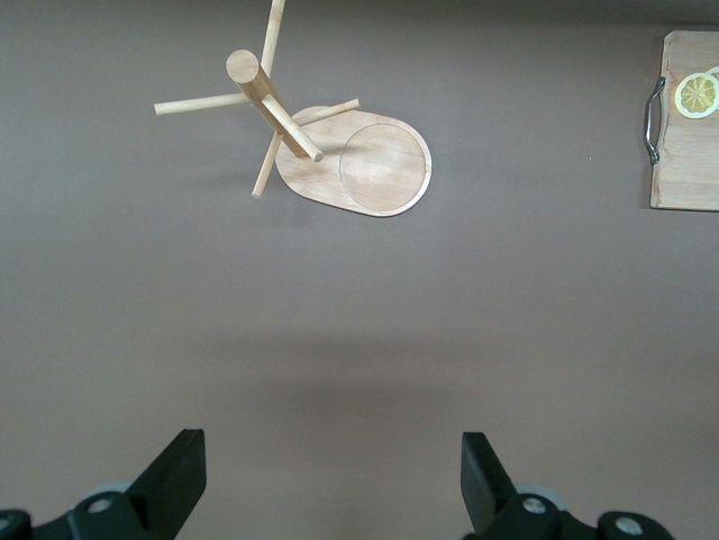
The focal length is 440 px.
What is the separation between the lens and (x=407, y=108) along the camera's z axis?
60.5 centimetres

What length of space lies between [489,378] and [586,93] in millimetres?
425

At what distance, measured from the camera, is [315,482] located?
0.646 metres

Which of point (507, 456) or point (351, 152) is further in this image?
point (507, 456)

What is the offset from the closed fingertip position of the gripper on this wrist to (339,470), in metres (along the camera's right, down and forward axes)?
(-0.024, 0.229, 0.481)

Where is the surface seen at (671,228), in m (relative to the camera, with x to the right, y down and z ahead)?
(0.442, -0.065, 0.618)

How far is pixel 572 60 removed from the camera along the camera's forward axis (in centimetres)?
60.0

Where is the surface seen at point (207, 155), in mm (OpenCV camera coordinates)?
(-219, -167, 610)

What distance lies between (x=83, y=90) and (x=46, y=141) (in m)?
0.089

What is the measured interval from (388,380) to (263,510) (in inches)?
10.74

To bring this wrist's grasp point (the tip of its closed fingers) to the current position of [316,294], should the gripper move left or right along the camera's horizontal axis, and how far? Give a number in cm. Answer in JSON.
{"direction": "left", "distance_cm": 5.7}

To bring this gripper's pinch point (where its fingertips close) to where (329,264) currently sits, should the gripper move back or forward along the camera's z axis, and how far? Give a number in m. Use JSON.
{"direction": "forward", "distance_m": 0.458}

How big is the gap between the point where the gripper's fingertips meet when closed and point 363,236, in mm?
469

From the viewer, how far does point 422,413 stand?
63.8 centimetres

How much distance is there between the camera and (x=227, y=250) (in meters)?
0.620

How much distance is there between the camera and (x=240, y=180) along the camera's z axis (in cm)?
61.3

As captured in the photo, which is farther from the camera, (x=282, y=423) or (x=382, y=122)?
(x=282, y=423)

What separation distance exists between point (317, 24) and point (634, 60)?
0.443 metres

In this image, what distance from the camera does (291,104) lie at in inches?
23.78

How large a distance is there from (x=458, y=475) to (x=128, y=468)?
1.617 feet

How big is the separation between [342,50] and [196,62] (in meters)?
0.203

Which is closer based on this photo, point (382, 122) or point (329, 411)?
point (382, 122)

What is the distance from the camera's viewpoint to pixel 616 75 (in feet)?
1.974

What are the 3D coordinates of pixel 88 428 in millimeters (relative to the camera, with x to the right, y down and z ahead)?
(-407, 227, 639)

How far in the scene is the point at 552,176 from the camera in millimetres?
613
